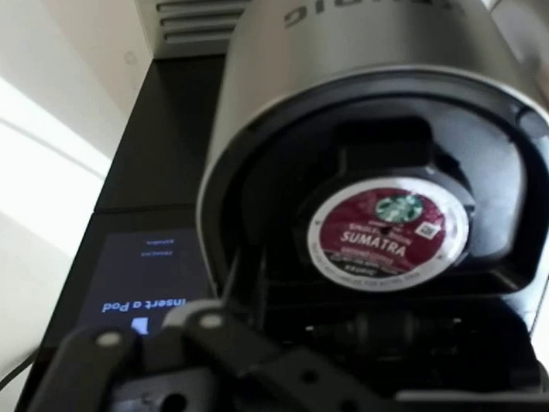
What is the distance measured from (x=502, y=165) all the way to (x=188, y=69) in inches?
11.20

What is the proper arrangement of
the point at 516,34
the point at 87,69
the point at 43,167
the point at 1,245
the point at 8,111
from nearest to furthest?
the point at 516,34 < the point at 87,69 < the point at 8,111 < the point at 43,167 < the point at 1,245

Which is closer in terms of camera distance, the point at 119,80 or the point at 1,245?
the point at 119,80

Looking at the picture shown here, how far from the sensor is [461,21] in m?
0.169

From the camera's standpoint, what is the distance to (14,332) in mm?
729

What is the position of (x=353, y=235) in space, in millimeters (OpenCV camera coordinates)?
(25, 9, 181)

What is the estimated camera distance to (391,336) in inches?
8.06

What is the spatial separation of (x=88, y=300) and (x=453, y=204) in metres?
0.167

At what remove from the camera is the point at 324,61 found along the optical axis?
0.499 feet

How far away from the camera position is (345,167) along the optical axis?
161 millimetres

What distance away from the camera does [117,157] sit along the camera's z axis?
33.3cm

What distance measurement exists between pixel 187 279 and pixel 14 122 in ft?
1.089

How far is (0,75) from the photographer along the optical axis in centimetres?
48.1

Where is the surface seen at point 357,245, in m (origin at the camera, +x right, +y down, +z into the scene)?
(0.027, 0.013, 0.183)

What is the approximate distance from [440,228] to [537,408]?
0.290 feet

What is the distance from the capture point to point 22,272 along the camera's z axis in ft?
2.130

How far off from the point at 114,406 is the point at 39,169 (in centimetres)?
49.7

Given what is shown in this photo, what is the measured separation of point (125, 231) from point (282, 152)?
14.5 cm

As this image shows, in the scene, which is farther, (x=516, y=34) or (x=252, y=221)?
(x=516, y=34)

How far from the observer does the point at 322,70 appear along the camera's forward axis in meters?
0.149

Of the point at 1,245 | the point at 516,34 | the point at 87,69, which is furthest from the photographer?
the point at 1,245

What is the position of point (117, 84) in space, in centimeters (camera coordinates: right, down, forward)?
(-13.0, -10.2, 48.2)

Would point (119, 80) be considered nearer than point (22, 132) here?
Yes
